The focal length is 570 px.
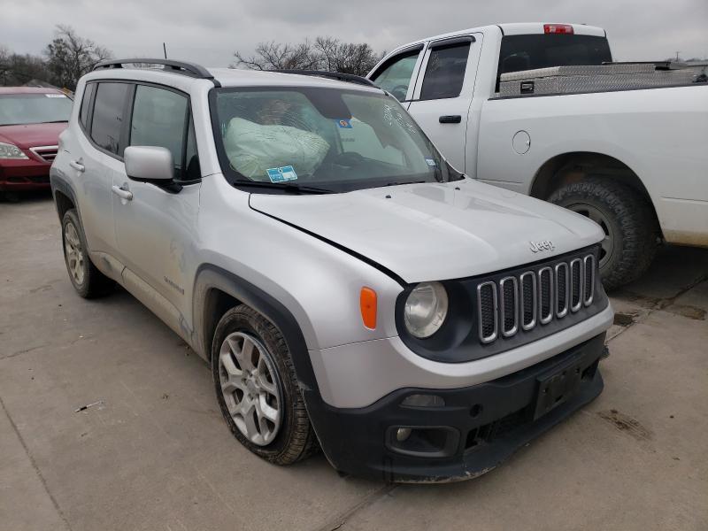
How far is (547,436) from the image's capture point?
2.78 metres

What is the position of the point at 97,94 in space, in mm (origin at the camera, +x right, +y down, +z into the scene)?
(-1904, -1273, 4242)

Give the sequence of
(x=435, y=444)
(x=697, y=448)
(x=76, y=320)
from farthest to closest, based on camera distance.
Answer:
(x=76, y=320) → (x=697, y=448) → (x=435, y=444)

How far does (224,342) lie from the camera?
270cm

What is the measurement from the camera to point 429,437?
7.34 feet

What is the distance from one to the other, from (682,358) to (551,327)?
5.54 ft

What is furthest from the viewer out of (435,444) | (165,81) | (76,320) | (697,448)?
(76,320)

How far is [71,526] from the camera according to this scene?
2.30m

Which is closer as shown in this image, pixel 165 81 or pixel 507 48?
pixel 165 81

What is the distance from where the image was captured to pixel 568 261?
98.4 inches

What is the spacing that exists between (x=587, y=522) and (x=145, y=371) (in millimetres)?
2599

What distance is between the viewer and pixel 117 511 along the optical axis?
237 centimetres

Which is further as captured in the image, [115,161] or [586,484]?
[115,161]

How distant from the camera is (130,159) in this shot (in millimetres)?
2824

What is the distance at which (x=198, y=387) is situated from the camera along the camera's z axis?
3.36 meters

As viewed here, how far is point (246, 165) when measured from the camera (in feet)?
9.36

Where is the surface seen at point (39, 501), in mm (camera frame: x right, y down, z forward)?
(-1343, 1007, 2438)

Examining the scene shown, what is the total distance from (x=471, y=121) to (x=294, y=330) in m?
3.37

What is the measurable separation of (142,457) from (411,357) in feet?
4.90

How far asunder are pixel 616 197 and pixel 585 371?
2.02 metres

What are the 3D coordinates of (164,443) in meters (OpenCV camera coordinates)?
(-0.94, 0.88, 2.81)

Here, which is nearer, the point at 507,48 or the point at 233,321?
the point at 233,321

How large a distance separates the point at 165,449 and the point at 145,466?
146 millimetres
